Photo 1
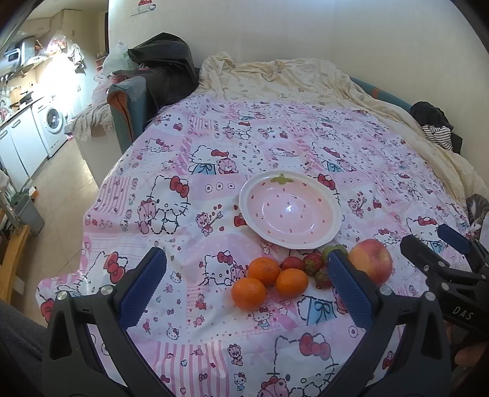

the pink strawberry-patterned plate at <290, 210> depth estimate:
36.4 centimetres
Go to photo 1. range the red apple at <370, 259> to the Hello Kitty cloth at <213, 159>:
37.9 centimetres
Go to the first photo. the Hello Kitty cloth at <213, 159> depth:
43.3 centimetres
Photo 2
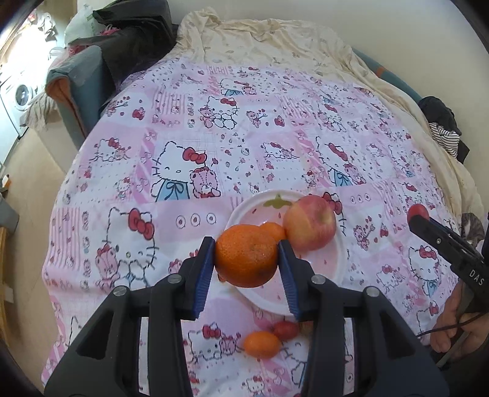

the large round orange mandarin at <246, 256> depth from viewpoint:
10.2 centimetres
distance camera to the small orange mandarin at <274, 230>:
25.2 centimetres
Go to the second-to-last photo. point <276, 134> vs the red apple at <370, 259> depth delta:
35.7 centimetres
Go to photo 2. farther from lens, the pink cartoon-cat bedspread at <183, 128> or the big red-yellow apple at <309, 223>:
The pink cartoon-cat bedspread
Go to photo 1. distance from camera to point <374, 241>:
23.6 centimetres
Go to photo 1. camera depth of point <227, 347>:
15.5 centimetres
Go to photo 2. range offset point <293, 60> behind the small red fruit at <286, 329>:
62.5 centimetres
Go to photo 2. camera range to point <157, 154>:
30.2 centimetres
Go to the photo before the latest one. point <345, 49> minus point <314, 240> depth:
82.6 centimetres
